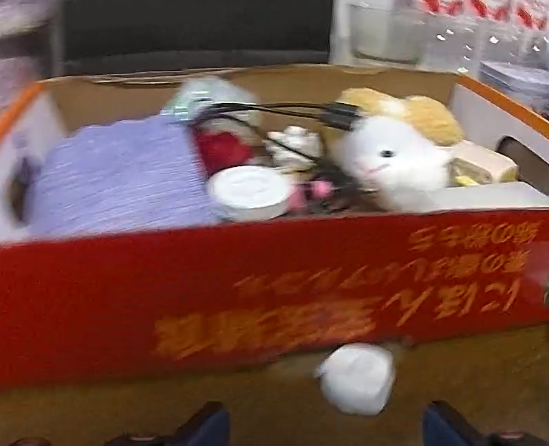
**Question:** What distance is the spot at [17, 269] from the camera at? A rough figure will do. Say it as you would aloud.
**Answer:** Fifteen centimetres

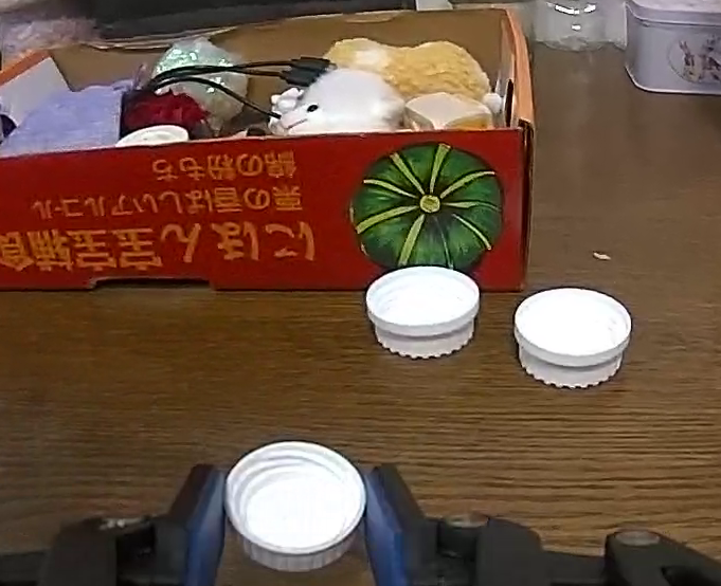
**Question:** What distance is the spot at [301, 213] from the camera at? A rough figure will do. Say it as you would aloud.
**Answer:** Thirty centimetres

